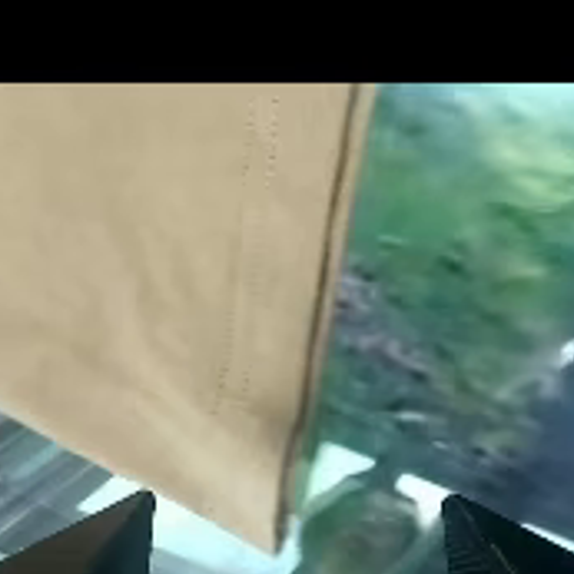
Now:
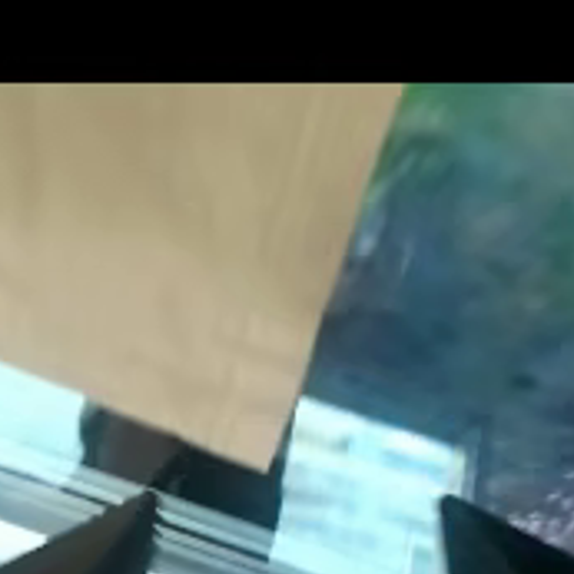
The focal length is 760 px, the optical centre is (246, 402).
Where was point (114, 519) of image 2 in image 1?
on the gripper
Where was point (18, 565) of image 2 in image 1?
on the gripper
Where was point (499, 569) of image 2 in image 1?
on the gripper
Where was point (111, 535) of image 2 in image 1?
on the gripper
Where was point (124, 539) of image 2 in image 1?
on the gripper
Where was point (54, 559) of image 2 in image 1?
on the gripper
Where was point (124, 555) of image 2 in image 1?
on the gripper
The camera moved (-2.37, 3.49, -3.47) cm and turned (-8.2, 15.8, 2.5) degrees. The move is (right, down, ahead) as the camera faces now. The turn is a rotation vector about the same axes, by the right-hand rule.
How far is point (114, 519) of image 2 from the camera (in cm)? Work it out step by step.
In image 1: it moves with the camera, so can't triangulate
Depth by eye ≈ 14.8 cm
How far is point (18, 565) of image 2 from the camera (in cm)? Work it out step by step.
In image 1: it moves with the camera, so can't triangulate
Depth by eye ≈ 12.4 cm
